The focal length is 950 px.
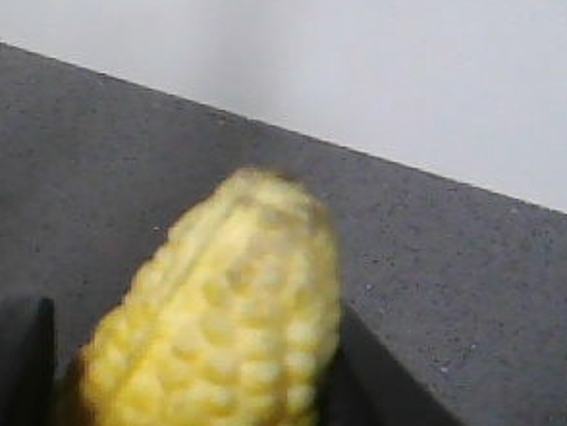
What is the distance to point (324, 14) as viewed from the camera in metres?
0.64

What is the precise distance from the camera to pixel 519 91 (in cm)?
62.7

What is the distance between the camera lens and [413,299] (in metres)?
0.64

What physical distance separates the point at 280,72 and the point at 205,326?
0.61 m

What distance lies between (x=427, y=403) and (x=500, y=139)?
589 millimetres

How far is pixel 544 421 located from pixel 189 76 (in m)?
0.35

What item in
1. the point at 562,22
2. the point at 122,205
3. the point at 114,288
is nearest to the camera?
the point at 562,22

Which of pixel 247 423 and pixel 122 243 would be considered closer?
pixel 247 423

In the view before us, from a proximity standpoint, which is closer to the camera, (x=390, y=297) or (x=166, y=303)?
(x=166, y=303)

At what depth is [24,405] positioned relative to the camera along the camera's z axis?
95mm

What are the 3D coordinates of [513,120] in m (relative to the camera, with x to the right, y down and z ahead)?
(0.150, -0.062, 0.647)

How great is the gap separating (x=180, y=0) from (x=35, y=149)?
162mm

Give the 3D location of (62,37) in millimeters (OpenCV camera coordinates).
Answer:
(-181, -144, 765)

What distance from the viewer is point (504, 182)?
0.69 m

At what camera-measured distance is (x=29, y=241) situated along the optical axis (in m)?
0.66

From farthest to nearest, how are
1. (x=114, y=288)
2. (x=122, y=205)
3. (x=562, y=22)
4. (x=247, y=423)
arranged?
(x=122, y=205) > (x=114, y=288) > (x=562, y=22) > (x=247, y=423)

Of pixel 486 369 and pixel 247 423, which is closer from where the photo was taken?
pixel 247 423

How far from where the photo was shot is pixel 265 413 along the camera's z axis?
0.10 meters

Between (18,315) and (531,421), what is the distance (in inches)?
20.54

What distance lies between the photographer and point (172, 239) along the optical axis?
0.363ft

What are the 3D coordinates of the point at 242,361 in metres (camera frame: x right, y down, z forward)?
(-0.004, 0.015, 0.098)

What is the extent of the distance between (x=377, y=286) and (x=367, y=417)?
1.829ft

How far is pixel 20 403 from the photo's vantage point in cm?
9.3
